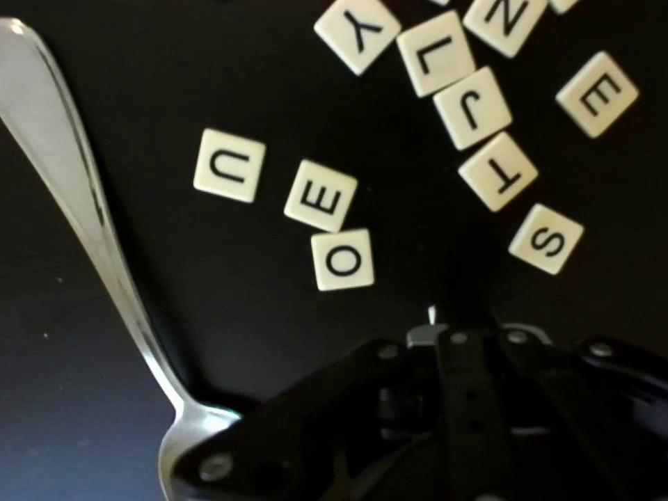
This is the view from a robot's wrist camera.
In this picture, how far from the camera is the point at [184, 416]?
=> 7.1 inches.
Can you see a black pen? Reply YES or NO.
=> NO.
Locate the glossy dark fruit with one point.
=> Can't see any glossy dark fruit.
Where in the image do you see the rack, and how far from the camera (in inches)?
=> Not found.
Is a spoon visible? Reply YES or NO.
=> YES.
